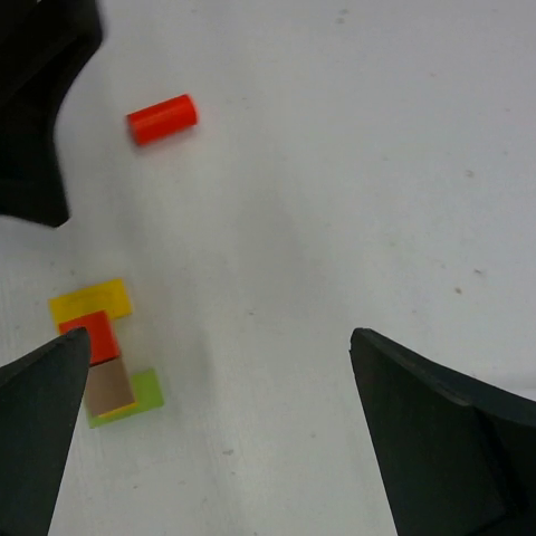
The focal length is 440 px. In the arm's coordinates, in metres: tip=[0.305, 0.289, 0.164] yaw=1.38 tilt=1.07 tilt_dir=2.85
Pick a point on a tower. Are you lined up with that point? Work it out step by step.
Tower: pixel (103, 359)
Spot straight below the gripper: (180, 343)
Error right in the image ≈ -0.046 m
Error up in the image ≈ -0.011 m
Image right, in the arm's axes = (cos(yaw), sin(yaw)) = (cos(1.38), sin(1.38)) = (0.190, 0.982)
Image up, in the arm's axes = (-sin(yaw), cos(yaw)) = (-0.982, 0.190)
Move = error right × image right + error up × image up = -0.046 × (0.190, 0.982) + (-0.011) × (-0.982, 0.190) = (0.002, -0.047) m
New position = tip + move = (0.305, 0.289) + (0.002, -0.047) = (0.307, 0.242) m
Distance to move = √(0.002² + (-0.047)²) = 0.047 m
Lined up (within 0.02 m)? 0.047 ≥ 0.02, so no
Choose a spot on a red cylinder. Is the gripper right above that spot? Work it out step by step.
Red cylinder: pixel (161, 117)
Spot straight below the gripper: (180, 343)
Error right in the image ≈ -0.020 m
Error up in the image ≈ 0.164 m
Image right, in the arm's axes = (cos(yaw), sin(yaw)) = (cos(1.38), sin(1.38)) = (0.190, 0.982)
Image up, in the arm's axes = (-sin(yaw), cos(yaw)) = (-0.982, 0.190)
Move = error right × image right + error up × image up = -0.020 × (0.190, 0.982) + 0.164 × (-0.982, 0.190) = (-0.165, 0.012) m
New position = tip + move = (0.305, 0.289) + (-0.165, 0.012) = (0.140, 0.301) m
Distance to move = √((-0.165)² + 0.012²) = 0.165 m
Lined up (within 0.02 m)? 0.165 ≥ 0.02, so no
